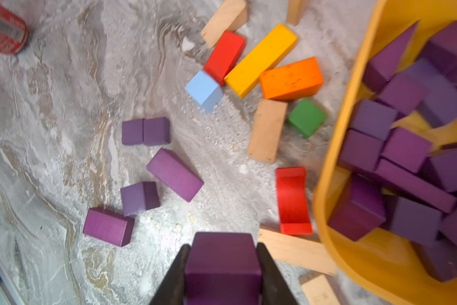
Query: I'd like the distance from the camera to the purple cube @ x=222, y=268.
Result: 7.2 centimeters
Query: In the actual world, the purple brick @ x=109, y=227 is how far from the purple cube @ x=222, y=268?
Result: 21.9 centimeters
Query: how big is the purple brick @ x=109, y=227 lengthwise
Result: 6.2 centimeters
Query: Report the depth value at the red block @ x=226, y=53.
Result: 23.9 centimeters
